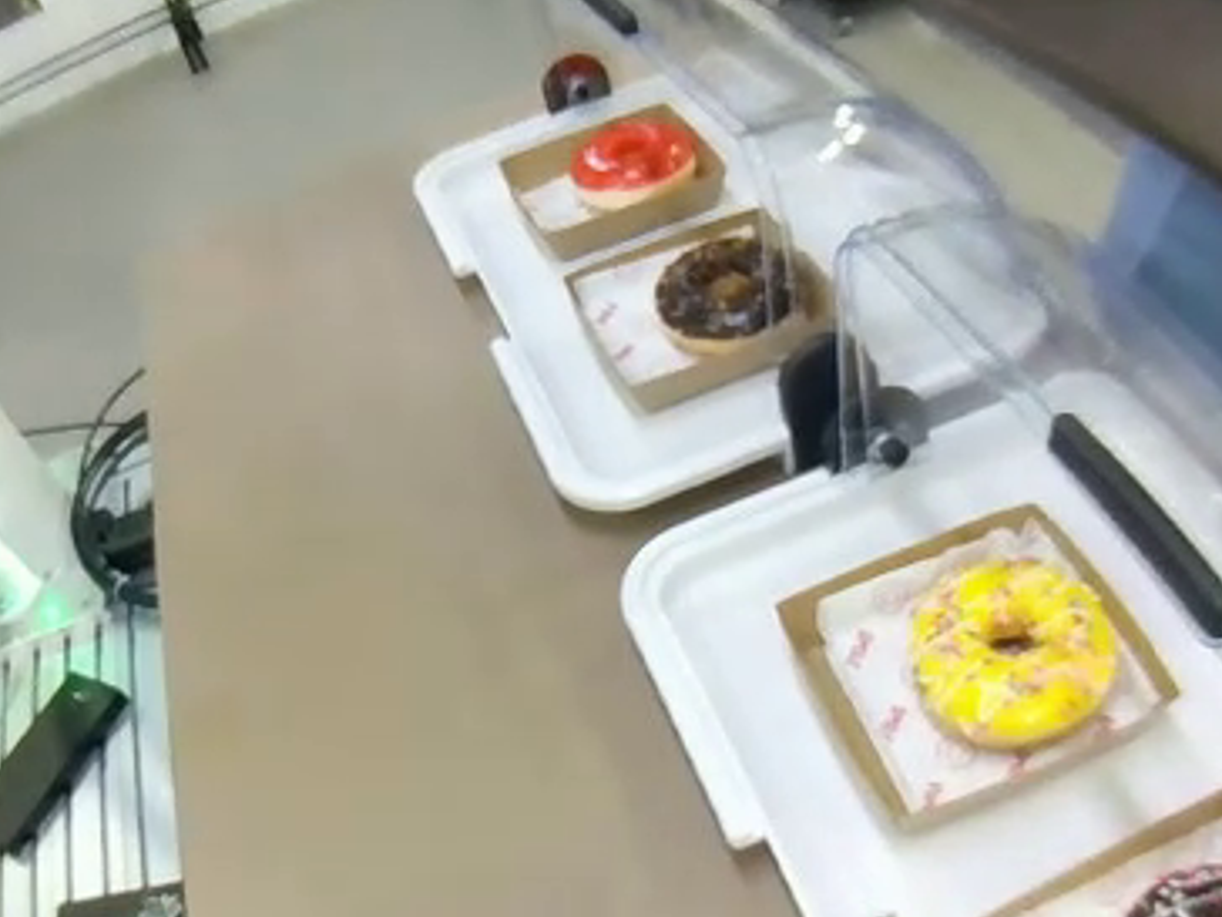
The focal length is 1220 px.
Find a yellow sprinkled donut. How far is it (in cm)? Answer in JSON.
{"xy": [1012, 639], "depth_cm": 50.8}
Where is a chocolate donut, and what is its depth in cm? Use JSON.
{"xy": [730, 290], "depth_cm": 72.7}
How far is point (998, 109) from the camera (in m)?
2.313
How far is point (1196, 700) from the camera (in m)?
0.483
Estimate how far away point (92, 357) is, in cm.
258.3
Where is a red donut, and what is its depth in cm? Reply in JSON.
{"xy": [632, 162], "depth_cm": 84.3}
